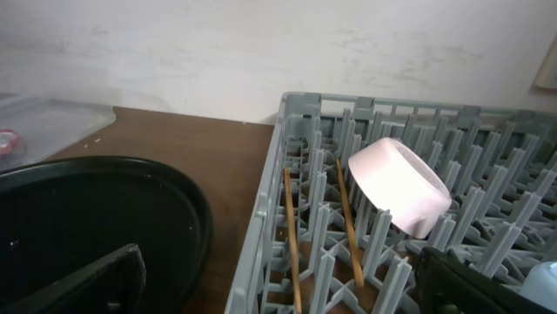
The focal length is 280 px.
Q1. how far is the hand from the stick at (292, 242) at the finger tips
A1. 21.5 centimetres

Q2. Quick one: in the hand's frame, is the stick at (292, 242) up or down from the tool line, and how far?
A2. 13.8 centimetres down

